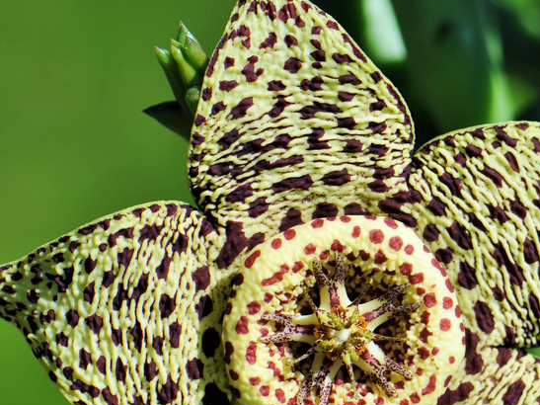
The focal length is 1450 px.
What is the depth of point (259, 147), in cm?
14.0
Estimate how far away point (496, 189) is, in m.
0.140
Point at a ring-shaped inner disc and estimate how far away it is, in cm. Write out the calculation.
Position in the image: (343, 333)
Endpoints: (231, 389), (446, 278)
Span in pixels = √((446 - 231)² + (389 - 278)²) = 242 px
Real span ≈ 2.4 cm
Depth = focal length · real span / span in pixels = 1450 · 2.4 / 242 = 14.4 cm
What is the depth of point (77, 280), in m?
0.137
